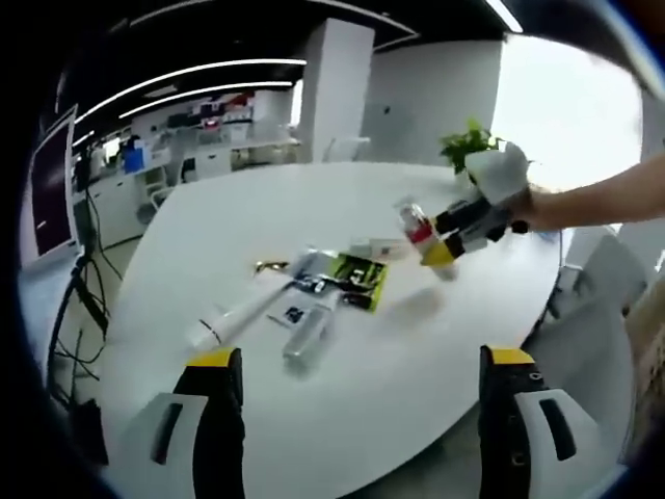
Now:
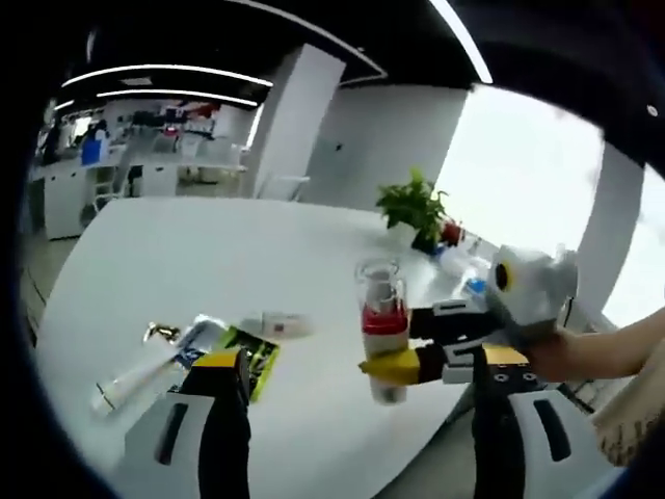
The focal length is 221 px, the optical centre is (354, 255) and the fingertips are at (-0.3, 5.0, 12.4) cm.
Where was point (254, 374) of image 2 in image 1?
[369, 289]
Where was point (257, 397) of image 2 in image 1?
[376, 306]
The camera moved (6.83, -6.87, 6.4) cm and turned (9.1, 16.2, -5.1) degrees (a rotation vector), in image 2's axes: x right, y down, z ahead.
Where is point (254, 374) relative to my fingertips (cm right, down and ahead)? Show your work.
Same point in image 1: (369, 289)
Lens distortion: too large to triangulate
Depth ≈ 26.2 cm
Right of the camera ≈ -14.6 cm
Down from the camera ≈ 17.3 cm
From the fingertips = (right, down, depth) − fingertips = (-14.6, 17.3, 26.2) − (-0.3, 5.0, 12.4) = (-14.3, 12.3, 13.8) cm
Would the fingertips close on that exact spot? no
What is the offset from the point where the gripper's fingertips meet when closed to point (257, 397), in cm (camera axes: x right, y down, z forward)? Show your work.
Same point in image 1: (376, 306)
Lens distortion: too large to triangulate
Depth ≈ 23.2 cm
Right of the camera ≈ -13.2 cm
Down from the camera ≈ 19.3 cm
From the fingertips = (right, down, depth) − fingertips = (-13.2, 19.3, 23.2) − (-0.3, 5.0, 12.4) = (-12.9, 14.3, 10.8) cm
Would the fingertips close on that exact spot? no
